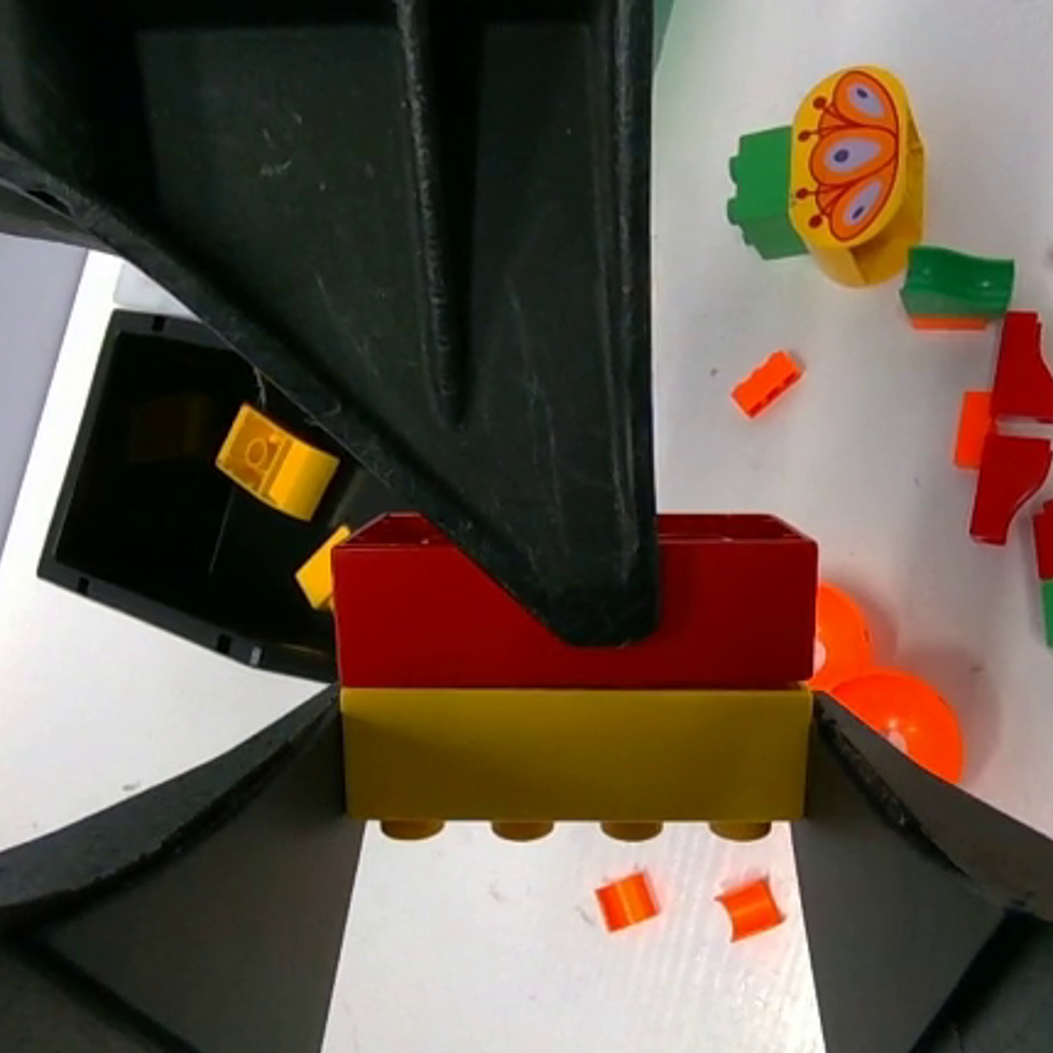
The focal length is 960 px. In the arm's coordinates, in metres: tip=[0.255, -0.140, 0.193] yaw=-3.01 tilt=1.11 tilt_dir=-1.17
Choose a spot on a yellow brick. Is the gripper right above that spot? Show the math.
Yellow brick: at (571, 750)
Where the gripper would land: (583, 707)
Gap right in the picture ≈ 0.009 m
Gap up in the picture ≈ -0.007 m
Picture right, in the arm's axes = (cos(yaw), sin(yaw)) = (cos(-3.01), sin(-3.01)) = (-0.991, -0.131)
Picture up, in the arm's axes = (-sin(yaw), cos(yaw)) = (0.131, -0.991)
Move = gap right × picture right + gap up × picture up = 0.009 × (-0.991, -0.131) + (-0.007) × (0.131, -0.991) = (-0.010, 0.006) m
Goal = tip + move = (0.255, -0.140) + (-0.010, 0.006) = (0.245, -0.134) m
Distance to move = √((-0.010)² + 0.006²) = 0.012 m
Lined up (within 0.02 m)? 0.012 < 0.02, so yes
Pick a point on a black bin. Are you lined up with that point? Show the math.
Black bin: at (148, 503)
Where the gripper would land: (583, 707)
Gap right in the picture ≈ -0.312 m
Gap up in the picture ≈ 0.099 m
Picture right, in the arm's axes = (cos(yaw), sin(yaw)) = (cos(-3.01), sin(-3.01)) = (-0.991, -0.131)
Picture up, in the arm's axes = (-sin(yaw), cos(yaw)) = (0.131, -0.991)
Move = gap right × picture right + gap up × picture up = -0.312 × (-0.991, -0.131) + 0.099 × (0.131, -0.991) = (0.322, -0.057) m
Goal = tip + move = (0.255, -0.140) + (0.322, -0.057) = (0.577, -0.197) m
Distance to move = √(0.322² + (-0.057)²) = 0.327 m
Lined up (within 0.02 m)? 0.327 ≥ 0.02, so no
